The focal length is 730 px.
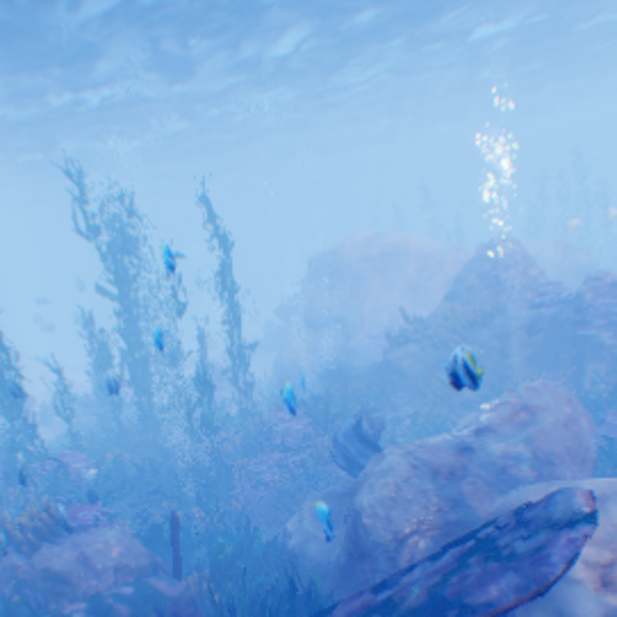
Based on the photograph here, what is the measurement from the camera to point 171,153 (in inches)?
1892

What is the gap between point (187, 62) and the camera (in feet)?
96.6

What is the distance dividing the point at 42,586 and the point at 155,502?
5.05 meters

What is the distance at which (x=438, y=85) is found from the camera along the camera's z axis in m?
44.3

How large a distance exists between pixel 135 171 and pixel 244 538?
135ft

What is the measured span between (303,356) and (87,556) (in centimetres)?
2077

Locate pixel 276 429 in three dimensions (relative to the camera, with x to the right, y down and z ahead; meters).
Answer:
(-0.84, 3.16, 18.39)

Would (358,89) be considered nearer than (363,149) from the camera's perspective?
Yes

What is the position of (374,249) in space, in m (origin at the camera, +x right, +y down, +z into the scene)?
(2.54, -2.04, 31.05)

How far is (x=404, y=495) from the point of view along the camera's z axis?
34.1ft

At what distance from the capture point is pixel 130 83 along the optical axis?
99.9ft

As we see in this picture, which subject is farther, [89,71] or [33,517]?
[89,71]

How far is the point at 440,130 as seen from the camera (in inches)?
2502

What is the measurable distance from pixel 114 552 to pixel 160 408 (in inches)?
645

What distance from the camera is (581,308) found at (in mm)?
17943

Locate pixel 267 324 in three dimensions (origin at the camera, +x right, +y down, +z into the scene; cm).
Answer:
(-237, 119, 4105)

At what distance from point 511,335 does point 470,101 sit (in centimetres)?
3562

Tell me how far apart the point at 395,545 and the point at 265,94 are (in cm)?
3048

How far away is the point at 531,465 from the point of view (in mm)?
11531

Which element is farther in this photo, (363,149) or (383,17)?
(363,149)

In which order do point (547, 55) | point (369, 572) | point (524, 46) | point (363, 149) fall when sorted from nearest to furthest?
point (369, 572) < point (524, 46) < point (547, 55) < point (363, 149)

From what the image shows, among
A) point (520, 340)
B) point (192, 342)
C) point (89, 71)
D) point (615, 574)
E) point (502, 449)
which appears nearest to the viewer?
point (615, 574)

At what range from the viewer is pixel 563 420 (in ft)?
42.6
